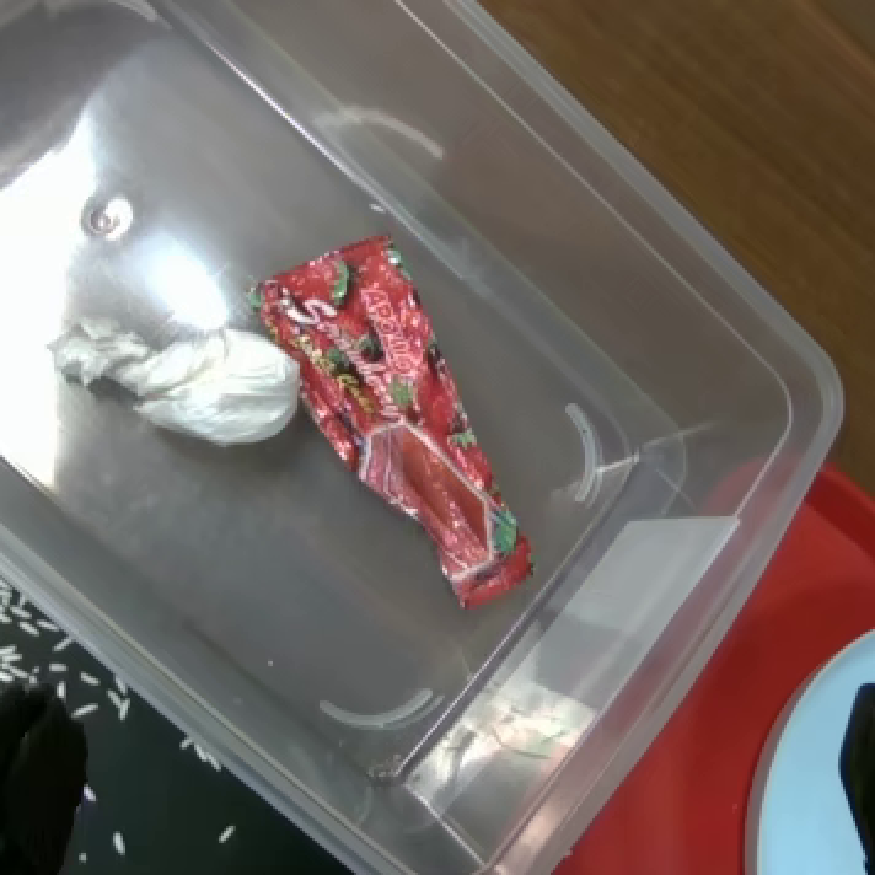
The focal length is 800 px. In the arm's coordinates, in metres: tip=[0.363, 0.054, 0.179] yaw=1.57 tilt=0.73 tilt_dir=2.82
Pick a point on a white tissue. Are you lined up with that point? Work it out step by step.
White tissue: at (212, 384)
Going straight down, the gripper lands at: (309, 665)
Offset right in the picture ≈ -0.037 m
Offset up in the picture ≈ 0.084 m
Picture right, in the arm's axes = (cos(yaw), sin(yaw)) = (cos(1.57), sin(1.57)) = (0.001, 1.000)
Picture up, in the arm's axes = (-sin(yaw), cos(yaw)) = (-1.000, 0.001)
Move = offset right × picture right + offset up × picture up = -0.037 × (0.001, 1.000) + 0.084 × (-1.000, 0.001) = (-0.084, -0.037) m
Target = tip + move = (0.363, 0.054) + (-0.084, -0.037) = (0.279, 0.017) m
Distance to move = √((-0.084)² + (-0.037)²) = 0.092 m
Lined up (within 0.02 m)? 0.092 ≥ 0.02, so no
